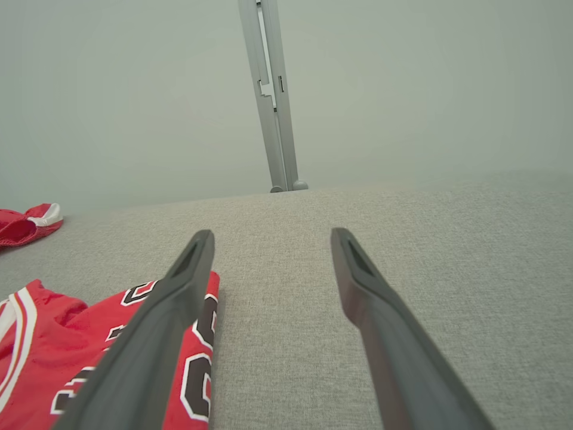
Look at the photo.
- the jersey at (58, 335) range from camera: 0.208 metres
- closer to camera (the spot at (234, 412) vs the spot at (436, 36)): The spot at (234, 412)
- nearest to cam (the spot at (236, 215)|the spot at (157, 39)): The spot at (236, 215)
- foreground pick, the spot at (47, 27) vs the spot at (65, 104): The spot at (47, 27)
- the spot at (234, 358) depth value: 0.217 metres
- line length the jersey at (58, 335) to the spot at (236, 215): 0.239 metres
